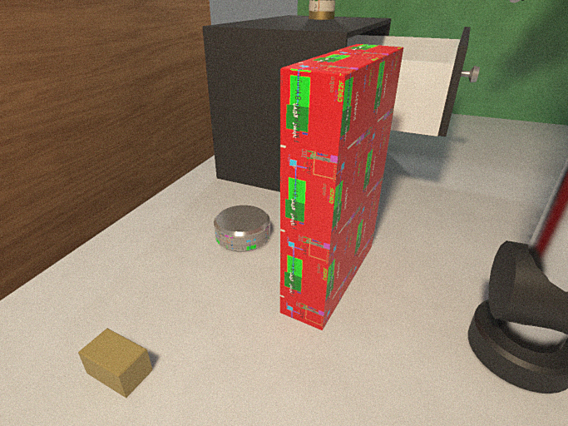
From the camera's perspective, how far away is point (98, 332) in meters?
0.413

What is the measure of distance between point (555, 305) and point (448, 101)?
316 millimetres

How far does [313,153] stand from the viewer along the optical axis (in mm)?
320

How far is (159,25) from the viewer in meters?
1.093

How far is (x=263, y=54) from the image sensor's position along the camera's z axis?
1.938 feet

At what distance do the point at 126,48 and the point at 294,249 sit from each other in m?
0.896

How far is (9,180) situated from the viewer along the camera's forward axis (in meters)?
0.775

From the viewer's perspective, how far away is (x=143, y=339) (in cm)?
40.6

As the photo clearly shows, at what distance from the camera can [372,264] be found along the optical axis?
522 mm

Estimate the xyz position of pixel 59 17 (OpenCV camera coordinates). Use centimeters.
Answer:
(-49.3, -42.8, 80.7)

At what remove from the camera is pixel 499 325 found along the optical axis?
0.381 m

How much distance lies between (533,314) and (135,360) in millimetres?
361

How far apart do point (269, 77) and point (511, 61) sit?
82.2 centimetres

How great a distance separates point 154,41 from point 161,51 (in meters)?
0.041

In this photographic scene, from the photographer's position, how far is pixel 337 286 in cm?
42.6

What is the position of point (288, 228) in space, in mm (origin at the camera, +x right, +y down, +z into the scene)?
(5, 15, 372)

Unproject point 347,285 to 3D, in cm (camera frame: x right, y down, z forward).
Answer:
(8.1, 9.3, 47.3)
